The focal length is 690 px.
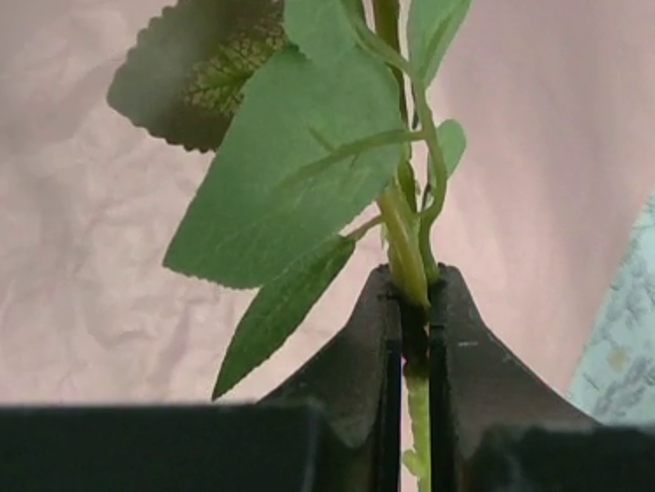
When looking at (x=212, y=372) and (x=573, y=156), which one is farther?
(x=573, y=156)

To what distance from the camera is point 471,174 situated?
13.94 inches

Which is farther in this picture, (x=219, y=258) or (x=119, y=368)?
(x=119, y=368)

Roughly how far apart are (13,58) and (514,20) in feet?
0.760

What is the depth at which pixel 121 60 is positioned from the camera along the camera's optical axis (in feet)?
0.852

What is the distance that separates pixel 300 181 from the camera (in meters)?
0.102

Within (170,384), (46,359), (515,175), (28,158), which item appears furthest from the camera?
(515,175)

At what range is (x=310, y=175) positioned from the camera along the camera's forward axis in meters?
0.102

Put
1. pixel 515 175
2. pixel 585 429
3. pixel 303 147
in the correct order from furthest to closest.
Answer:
pixel 515 175 → pixel 303 147 → pixel 585 429

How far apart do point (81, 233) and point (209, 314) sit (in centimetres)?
6.3

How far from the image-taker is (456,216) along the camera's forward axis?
356 mm

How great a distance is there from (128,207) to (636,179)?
31.5cm

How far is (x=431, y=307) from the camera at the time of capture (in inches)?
4.68

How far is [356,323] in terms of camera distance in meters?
0.112

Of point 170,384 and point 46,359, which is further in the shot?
point 170,384

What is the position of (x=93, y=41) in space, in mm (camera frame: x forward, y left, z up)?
(254, 83, 74)

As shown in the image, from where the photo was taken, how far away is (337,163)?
0.102 m

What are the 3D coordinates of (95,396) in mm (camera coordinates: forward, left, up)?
(290, 90, -59)

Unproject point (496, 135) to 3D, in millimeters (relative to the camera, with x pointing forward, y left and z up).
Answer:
(356, -90, 59)

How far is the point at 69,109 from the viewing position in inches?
10.09

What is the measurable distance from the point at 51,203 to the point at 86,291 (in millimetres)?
36

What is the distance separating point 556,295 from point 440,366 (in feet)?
1.127

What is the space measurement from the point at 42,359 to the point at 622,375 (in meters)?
0.374
